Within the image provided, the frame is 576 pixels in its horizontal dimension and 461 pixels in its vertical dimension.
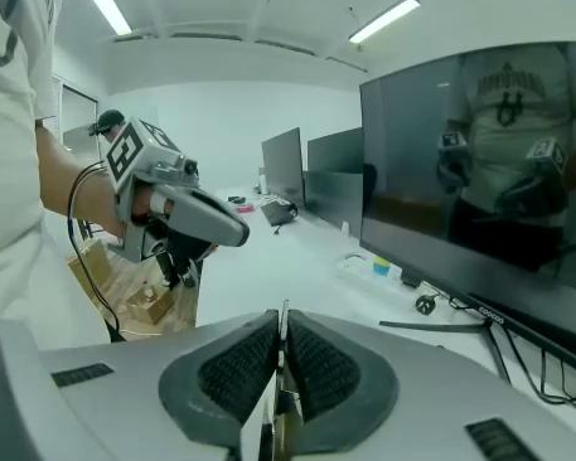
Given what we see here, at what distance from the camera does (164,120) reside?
2.41m

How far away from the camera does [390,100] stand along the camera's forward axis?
0.28 metres

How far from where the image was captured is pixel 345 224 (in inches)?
31.00

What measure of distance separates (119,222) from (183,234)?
82mm

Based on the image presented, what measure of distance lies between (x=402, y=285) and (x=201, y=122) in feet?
10.91

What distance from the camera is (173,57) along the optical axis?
2.17 meters

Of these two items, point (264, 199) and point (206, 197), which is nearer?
point (206, 197)

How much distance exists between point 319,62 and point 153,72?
3091 millimetres

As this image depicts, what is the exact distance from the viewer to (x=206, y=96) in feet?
8.31

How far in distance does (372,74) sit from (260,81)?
8.329 feet

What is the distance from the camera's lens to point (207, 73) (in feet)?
7.99

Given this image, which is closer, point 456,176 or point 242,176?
point 456,176

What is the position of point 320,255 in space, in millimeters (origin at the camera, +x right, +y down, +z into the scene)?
(113, 86, 652)

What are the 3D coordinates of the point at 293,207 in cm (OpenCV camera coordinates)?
(3.3, -14.7, 119.2)

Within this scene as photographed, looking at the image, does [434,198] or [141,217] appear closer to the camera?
[141,217]

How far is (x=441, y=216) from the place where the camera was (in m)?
0.26

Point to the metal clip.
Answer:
(271,430)

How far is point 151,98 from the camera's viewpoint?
224.7cm
